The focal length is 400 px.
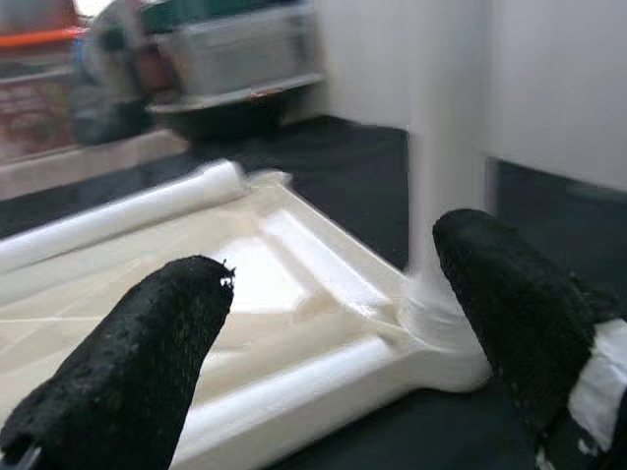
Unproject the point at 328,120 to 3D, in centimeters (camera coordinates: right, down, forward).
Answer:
(2.7, -20.9, 73.0)

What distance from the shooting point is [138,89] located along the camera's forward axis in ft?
3.061

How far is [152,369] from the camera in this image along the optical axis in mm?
64

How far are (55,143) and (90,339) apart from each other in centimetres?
102.8

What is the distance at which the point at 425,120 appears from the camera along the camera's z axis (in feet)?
0.568

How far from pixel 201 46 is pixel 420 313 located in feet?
2.229

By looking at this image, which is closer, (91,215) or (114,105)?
(91,215)

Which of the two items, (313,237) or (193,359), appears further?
(313,237)

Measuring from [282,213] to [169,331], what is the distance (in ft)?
1.075

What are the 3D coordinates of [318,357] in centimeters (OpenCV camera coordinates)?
(0.3, 6.6, 21.5)

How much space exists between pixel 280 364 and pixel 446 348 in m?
0.088

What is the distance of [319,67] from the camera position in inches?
31.78

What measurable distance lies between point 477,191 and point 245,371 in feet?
0.484

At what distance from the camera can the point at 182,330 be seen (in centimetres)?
7.4

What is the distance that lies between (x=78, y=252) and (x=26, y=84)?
2.327 ft

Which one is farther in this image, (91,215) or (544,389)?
(91,215)

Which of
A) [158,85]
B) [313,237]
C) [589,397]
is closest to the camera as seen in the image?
[589,397]

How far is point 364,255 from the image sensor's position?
28.9 centimetres

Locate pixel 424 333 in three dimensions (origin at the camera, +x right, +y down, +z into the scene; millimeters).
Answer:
(59, 53, 214)

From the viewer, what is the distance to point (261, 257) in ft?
1.126

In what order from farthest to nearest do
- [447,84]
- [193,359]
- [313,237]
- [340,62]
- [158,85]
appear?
[158,85] → [340,62] → [313,237] → [447,84] → [193,359]

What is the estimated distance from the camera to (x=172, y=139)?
937 mm

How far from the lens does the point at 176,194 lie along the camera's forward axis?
41.8 centimetres
